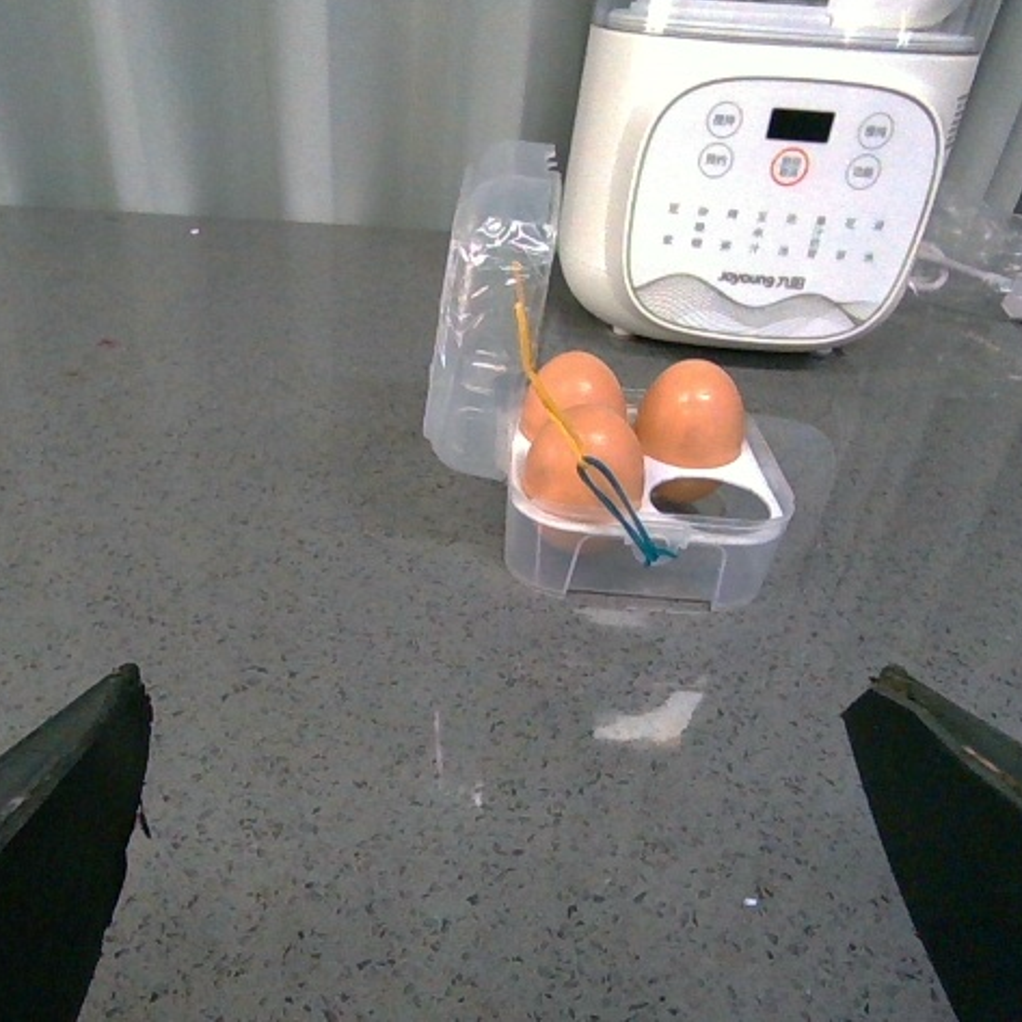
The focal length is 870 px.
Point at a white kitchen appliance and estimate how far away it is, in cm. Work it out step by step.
Position in the image: (765, 126)
Endpoints: (575, 132), (939, 174)
Size in pixels = sqrt((939 - 575)^2 + (174 - 132)^2) = 366 px
Actual size ≈ 19.3 cm
Distance = focal length * actual size / size in pixels = 870 * 19.3 / 366 = 45.9 cm
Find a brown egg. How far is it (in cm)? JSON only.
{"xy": [575, 379], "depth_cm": 32.9}
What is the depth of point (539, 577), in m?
0.313
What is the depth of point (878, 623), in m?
0.311
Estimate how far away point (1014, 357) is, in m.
0.549
